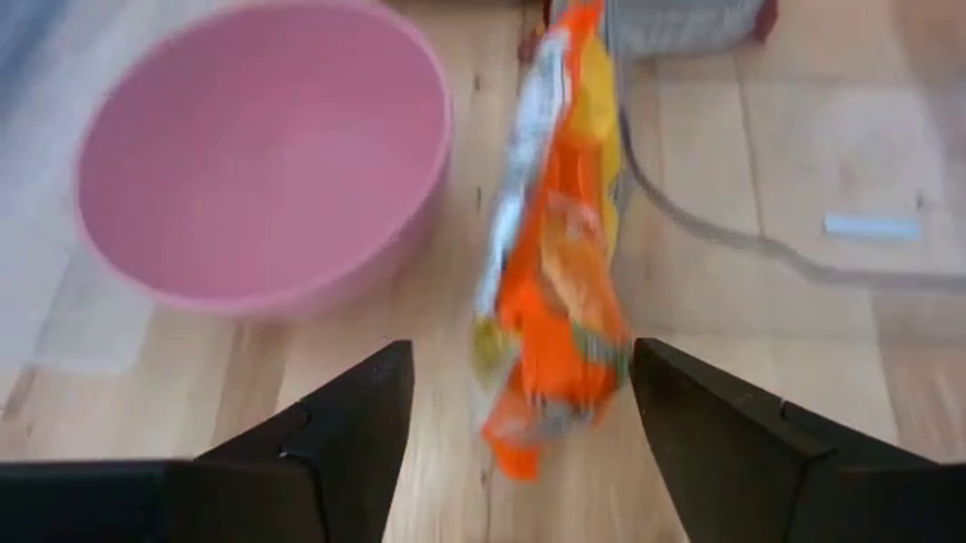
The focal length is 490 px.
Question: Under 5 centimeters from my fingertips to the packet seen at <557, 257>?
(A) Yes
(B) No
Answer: A

